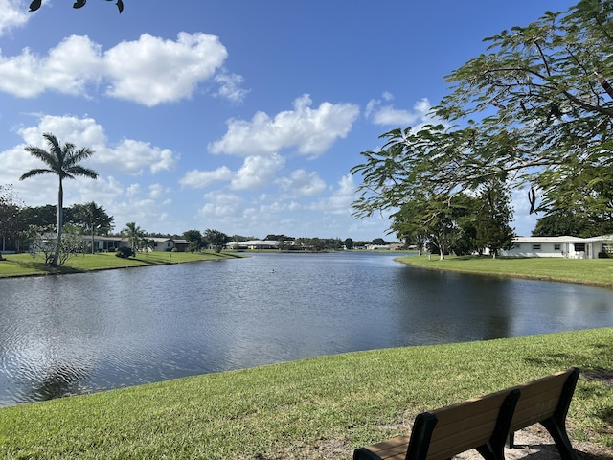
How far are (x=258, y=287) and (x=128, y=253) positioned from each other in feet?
125

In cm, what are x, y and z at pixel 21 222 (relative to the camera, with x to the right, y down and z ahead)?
(-4126, -104, 5700)

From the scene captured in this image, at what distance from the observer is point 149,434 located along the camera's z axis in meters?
4.17

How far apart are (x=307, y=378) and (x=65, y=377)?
20.3 feet

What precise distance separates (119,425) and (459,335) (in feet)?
35.2

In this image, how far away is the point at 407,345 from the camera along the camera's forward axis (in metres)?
11.4

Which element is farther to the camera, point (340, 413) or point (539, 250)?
point (539, 250)

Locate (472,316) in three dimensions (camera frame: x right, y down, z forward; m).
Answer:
(6.77, 3.53, 16.03)

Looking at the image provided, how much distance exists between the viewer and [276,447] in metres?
3.78

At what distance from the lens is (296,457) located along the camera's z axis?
355 cm

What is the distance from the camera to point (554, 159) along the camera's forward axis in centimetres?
465

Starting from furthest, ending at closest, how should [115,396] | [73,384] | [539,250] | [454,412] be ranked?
[539,250] > [73,384] > [115,396] > [454,412]

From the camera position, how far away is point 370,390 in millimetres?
5547

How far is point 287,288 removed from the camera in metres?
28.1

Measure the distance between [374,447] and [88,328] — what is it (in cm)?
1418

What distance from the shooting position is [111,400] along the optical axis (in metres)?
6.06

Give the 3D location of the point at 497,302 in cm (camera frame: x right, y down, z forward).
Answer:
(975, 369, 2009)

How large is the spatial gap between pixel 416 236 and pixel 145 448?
4.43 metres

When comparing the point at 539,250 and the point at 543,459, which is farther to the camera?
the point at 539,250

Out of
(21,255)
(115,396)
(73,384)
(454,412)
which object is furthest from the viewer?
(21,255)

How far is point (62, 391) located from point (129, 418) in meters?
4.59

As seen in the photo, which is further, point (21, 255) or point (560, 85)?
point (21, 255)

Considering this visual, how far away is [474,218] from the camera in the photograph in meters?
5.41
